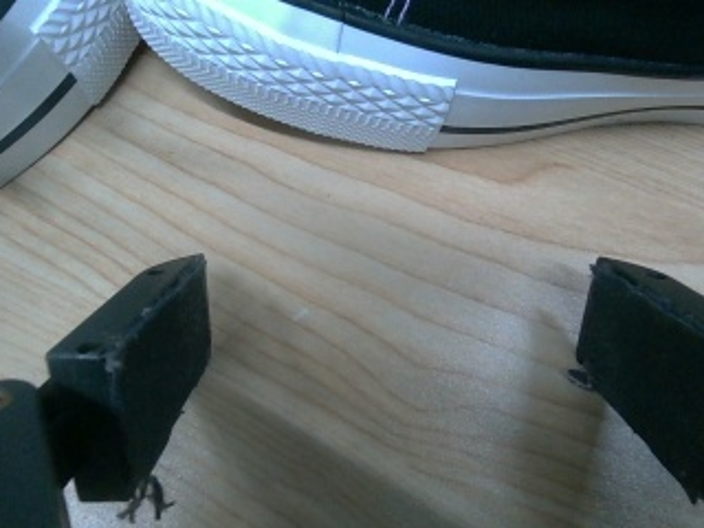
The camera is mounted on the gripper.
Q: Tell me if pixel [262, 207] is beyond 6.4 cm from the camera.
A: Yep
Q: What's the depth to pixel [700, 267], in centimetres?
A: Somewhere near 11.3 cm.
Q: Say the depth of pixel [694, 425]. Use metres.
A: Around 0.065 m.
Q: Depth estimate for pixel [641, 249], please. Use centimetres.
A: About 11.5 cm from the camera.
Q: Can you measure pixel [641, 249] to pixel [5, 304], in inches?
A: 5.9 in
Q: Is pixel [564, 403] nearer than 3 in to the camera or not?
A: Nope
